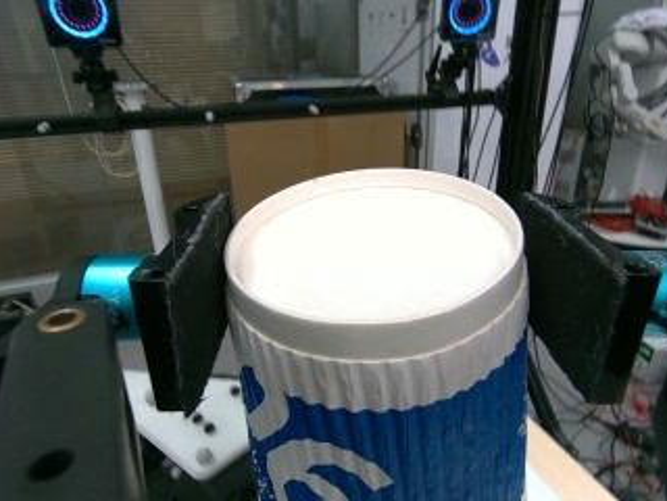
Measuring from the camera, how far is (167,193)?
92.84 inches

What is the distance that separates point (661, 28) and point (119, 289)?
120.52 inches

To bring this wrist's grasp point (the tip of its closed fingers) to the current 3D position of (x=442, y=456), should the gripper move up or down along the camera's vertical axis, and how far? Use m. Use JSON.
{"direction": "down", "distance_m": 0.030}

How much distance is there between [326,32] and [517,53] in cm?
127.7

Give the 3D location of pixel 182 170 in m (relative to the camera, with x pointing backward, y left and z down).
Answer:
(-2.327, 0.774, -0.412)

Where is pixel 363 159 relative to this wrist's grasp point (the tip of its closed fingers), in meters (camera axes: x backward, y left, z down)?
(-1.772, -0.116, -0.383)

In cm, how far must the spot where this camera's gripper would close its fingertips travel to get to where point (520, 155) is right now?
130.8

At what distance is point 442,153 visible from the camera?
6.350ft

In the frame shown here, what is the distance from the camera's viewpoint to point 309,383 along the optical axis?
0.077 m

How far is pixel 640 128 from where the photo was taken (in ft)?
7.835

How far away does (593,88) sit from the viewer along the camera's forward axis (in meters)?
2.562

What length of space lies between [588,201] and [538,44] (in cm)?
196.0

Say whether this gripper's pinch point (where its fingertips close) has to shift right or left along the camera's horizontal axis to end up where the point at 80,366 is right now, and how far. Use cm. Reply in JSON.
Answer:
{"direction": "left", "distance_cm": 4.3}

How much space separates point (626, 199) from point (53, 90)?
3.103 metres

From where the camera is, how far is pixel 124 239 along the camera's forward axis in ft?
8.153

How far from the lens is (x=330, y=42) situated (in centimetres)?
225.6

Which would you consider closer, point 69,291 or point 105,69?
point 69,291

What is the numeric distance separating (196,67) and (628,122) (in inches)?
89.23

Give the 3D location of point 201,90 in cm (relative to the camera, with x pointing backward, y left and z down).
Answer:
(-216.0, 63.1, -76.1)

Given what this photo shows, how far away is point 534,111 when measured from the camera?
123.2 centimetres

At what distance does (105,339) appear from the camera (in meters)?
0.066

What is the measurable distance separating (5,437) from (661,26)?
3.090 m

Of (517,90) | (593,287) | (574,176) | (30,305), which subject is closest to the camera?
(593,287)

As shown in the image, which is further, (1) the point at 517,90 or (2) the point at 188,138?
(2) the point at 188,138

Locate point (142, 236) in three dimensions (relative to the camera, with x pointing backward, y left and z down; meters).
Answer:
(-2.516, 1.056, -0.075)

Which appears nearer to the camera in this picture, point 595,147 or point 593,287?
point 593,287

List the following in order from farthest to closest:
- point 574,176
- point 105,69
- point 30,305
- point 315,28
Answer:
point 574,176, point 315,28, point 30,305, point 105,69
